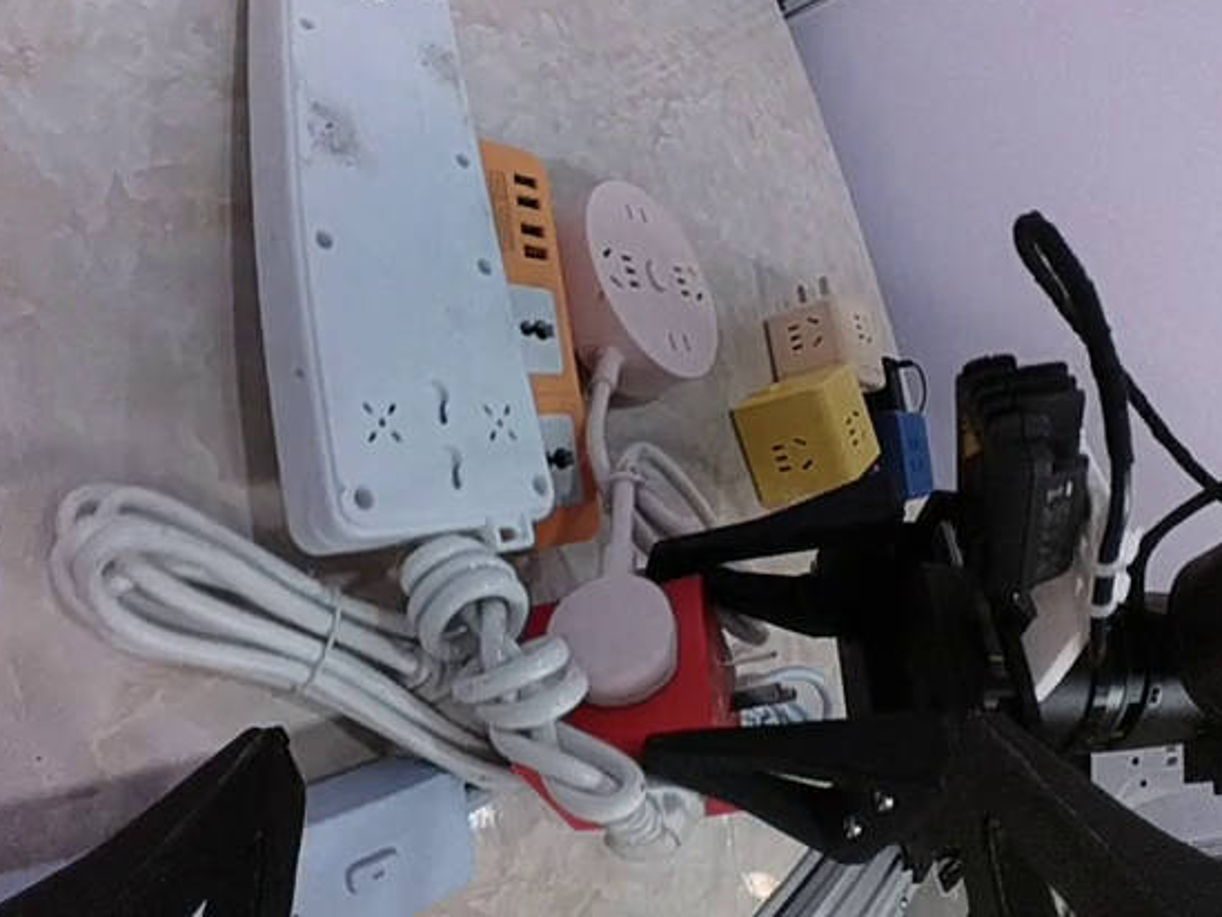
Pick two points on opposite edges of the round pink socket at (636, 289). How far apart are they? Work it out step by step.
True size ≈ 10.1 cm
Edge pixels: (609, 180), (662, 392)
Size in pixels = sqrt((662 - 609)^2 + (392 - 180)^2) = 219 px
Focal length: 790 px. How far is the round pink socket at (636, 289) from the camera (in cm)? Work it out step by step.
Distance from the camera = focal length * true size / size in pixels = 790 * 10.1 / 219 = 36.4 cm
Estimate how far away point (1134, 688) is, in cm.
19.3
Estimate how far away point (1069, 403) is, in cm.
14.6
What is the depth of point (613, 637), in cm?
20.6
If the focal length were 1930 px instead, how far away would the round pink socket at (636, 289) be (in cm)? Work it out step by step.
Distance from the camera = focal length * true size / size in pixels = 1930 * 10.1 / 219 = 89.0 cm
